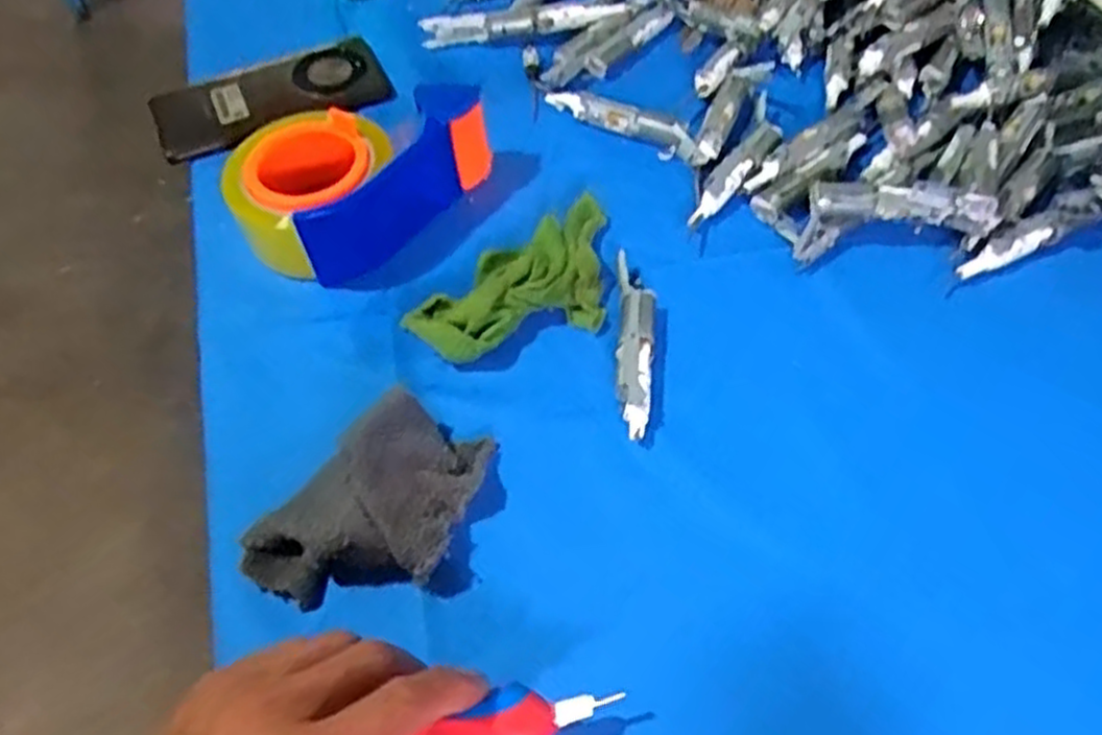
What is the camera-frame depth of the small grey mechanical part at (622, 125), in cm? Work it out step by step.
Edges: (545, 93), (693, 158)
Physical size across the line of sight ≈ 11.2 cm
Size in pixels = sqrt((693 - 545)^2 + (158 - 93)^2) = 162 px
Focal length ≈ 820 px
Distance = focal length * physical size / size in pixels = 820 * 11.2 / 162 = 56.7 cm
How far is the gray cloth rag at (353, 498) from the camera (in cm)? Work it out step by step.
Edges: (479, 438), (308, 611)
Physical size across the line of sight ≈ 12.0 cm
Size in pixels = sqrt((479 - 308)^2 + (611 - 438)^2) = 243 px
Distance = focal length * physical size / size in pixels = 820 * 12.0 / 243 = 40.5 cm
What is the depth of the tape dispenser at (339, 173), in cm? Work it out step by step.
Edges: (233, 215), (493, 154)
Physical size across the line of sight ≈ 17.1 cm
Size in pixels = sqrt((493 - 233)^2 + (215 - 154)^2) = 267 px
Distance = focal length * physical size / size in pixels = 820 * 17.1 / 267 = 52.5 cm
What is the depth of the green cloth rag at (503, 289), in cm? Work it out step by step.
Edges: (407, 331), (604, 211)
Physical size across the line of sight ≈ 13.7 cm
Size in pixels = sqrt((604 - 407)^2 + (331 - 211)^2) = 231 px
Distance = focal length * physical size / size in pixels = 820 * 13.7 / 231 = 48.6 cm
